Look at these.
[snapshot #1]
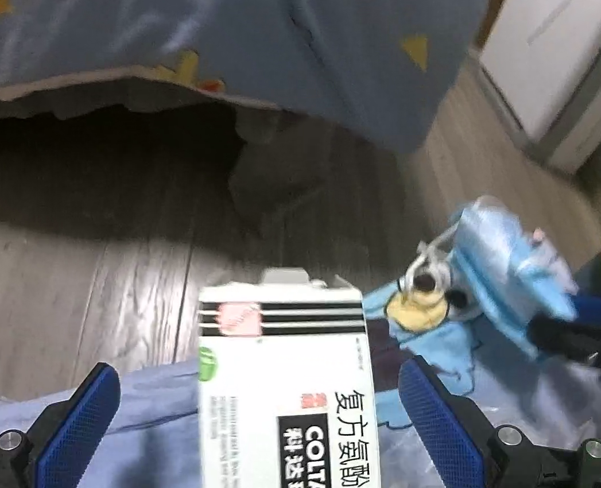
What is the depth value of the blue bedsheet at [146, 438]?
About 4.8 in.
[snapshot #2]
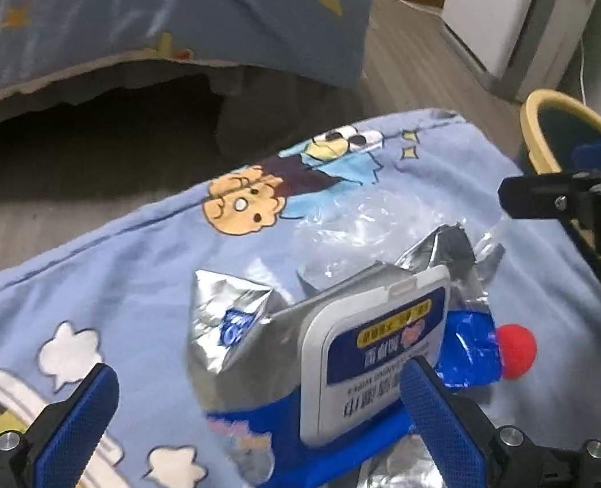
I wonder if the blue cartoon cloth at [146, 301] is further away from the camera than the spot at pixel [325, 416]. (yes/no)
Yes.
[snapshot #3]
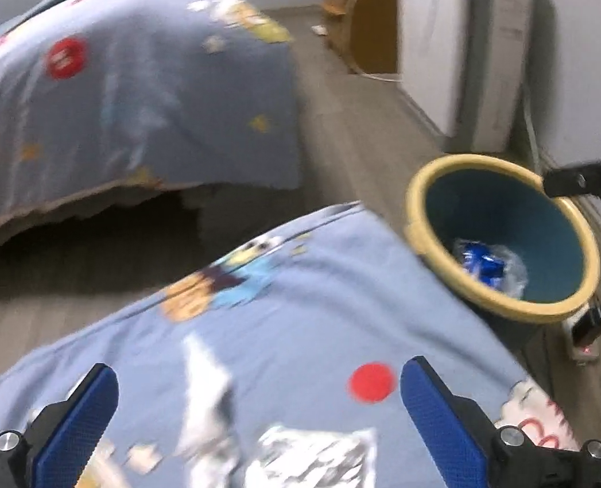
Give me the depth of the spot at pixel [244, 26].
About 17.3 in.
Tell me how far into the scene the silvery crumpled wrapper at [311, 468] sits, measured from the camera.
About 9.1 in.
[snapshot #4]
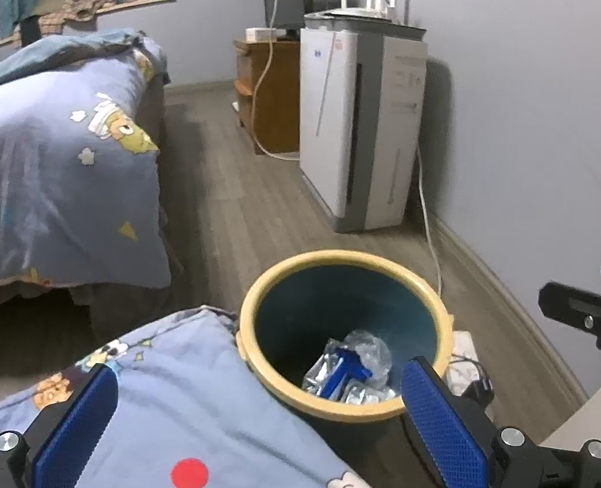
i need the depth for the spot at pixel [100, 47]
About 26.9 in.
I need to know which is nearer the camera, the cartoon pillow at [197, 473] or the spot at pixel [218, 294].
The cartoon pillow at [197, 473].
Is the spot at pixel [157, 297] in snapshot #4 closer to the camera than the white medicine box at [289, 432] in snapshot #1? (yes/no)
No.
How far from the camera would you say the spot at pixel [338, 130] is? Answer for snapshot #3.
About 40.4 in.
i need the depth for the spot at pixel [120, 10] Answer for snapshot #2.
About 12.6 in.
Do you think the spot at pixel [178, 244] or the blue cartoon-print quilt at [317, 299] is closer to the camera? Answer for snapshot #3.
The blue cartoon-print quilt at [317, 299].
